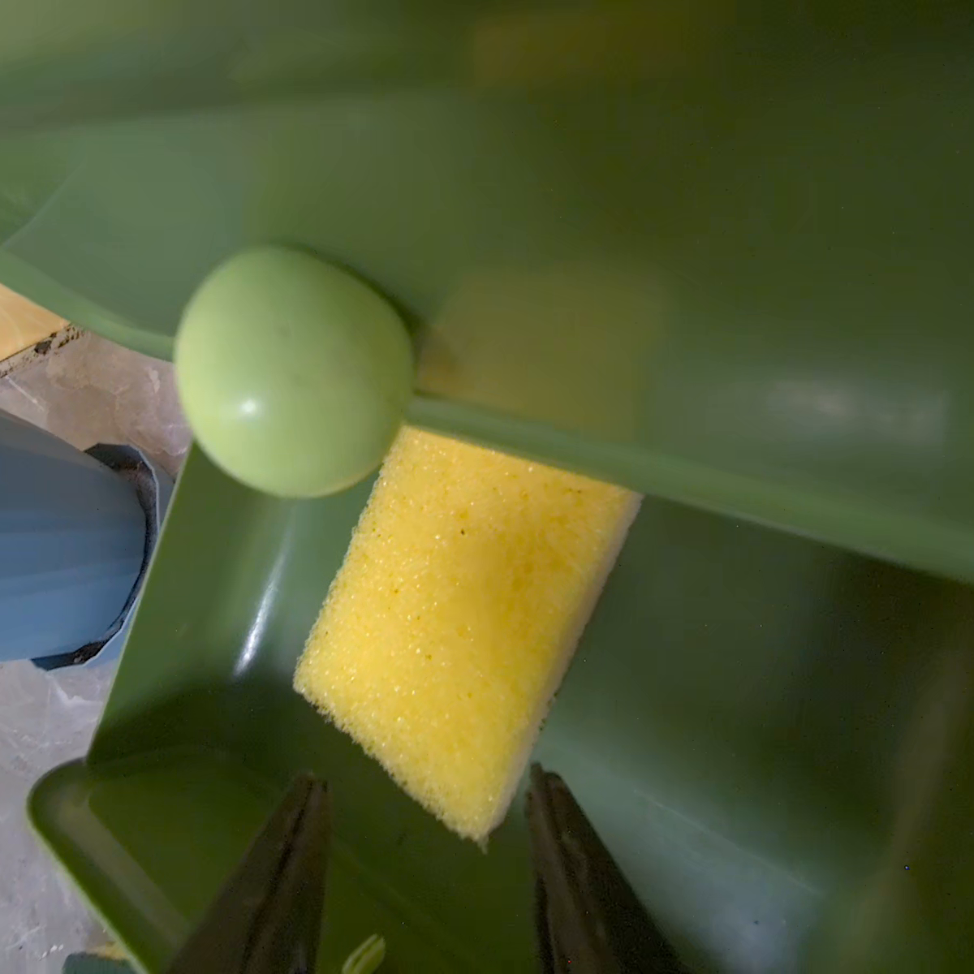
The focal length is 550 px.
Q: Right or left: which way to slide the gripper toward the yellow sponge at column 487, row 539? Return JSON.
A: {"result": "right"}
Q: What is the remaining forward travel for the fingers to reach the yellow sponge in inches? Return JSON.
A: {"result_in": 2.2}
Q: Gripper-frame vertical error to the yellow sponge in inches? Return JSON. Positive means down.
A: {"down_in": -0.6}
